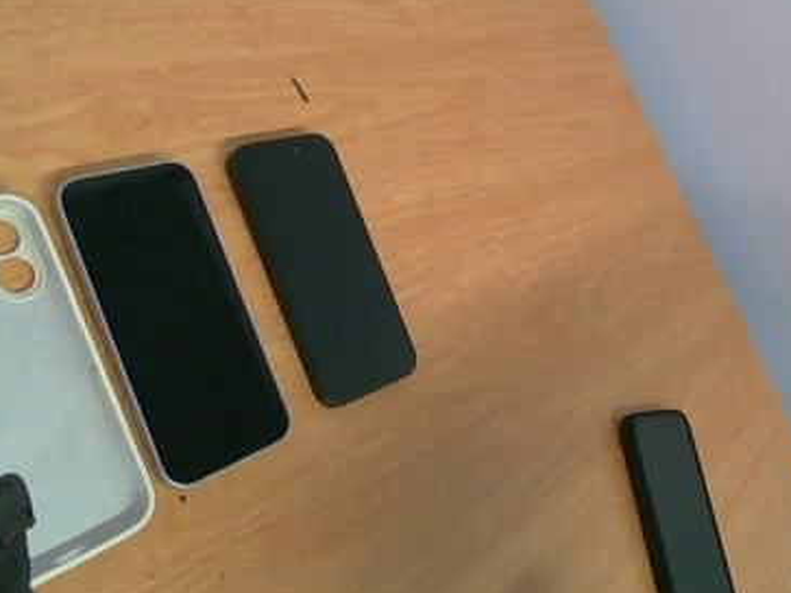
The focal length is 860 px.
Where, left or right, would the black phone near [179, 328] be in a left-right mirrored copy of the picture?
right
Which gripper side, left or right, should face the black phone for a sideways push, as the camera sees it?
left
